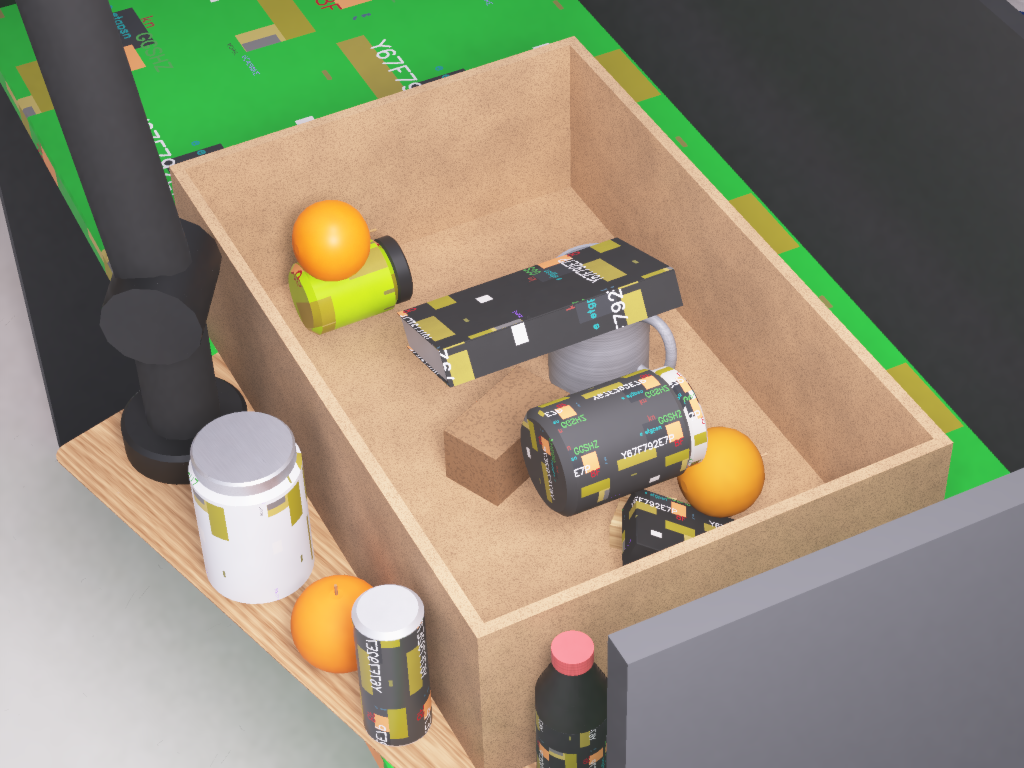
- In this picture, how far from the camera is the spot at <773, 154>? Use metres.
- Roughly 2.31 m from the viewpoint.
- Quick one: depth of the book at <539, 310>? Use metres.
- I'd say 1.76 m.
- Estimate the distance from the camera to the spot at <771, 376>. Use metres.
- I'd estimate 1.90 m.
